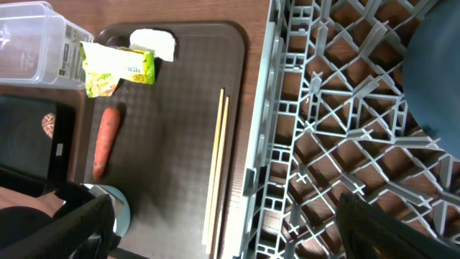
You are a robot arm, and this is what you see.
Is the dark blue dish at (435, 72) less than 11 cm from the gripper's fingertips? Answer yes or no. No
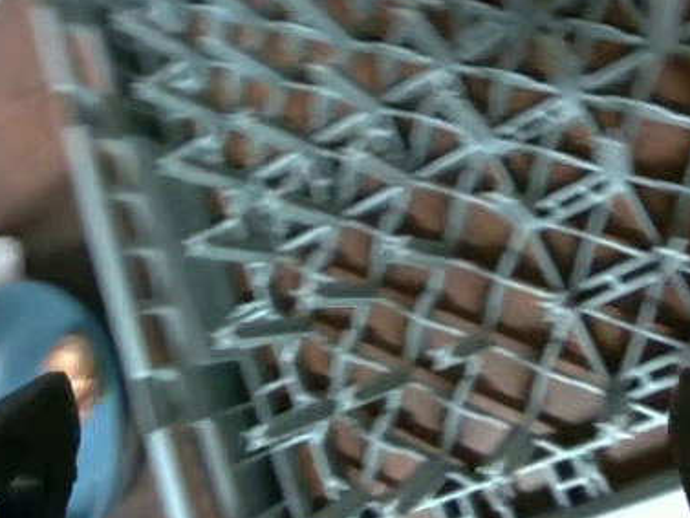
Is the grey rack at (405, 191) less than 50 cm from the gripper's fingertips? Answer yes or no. Yes
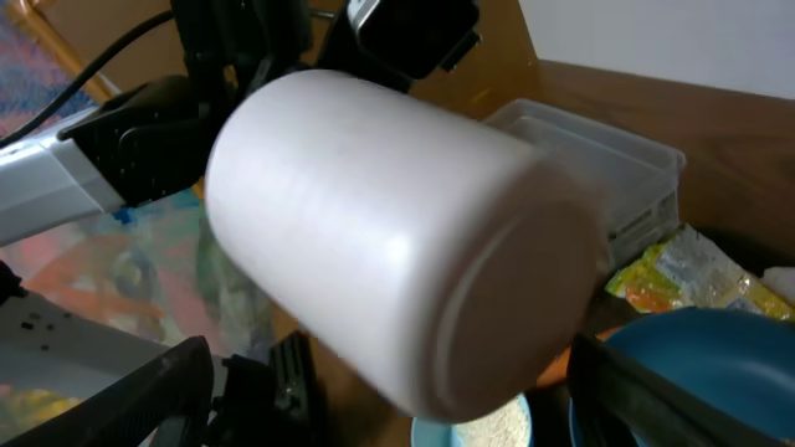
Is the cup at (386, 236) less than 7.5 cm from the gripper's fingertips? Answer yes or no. Yes
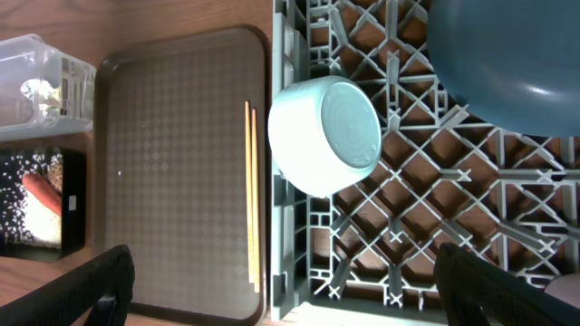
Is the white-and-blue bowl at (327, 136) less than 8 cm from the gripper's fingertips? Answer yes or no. No
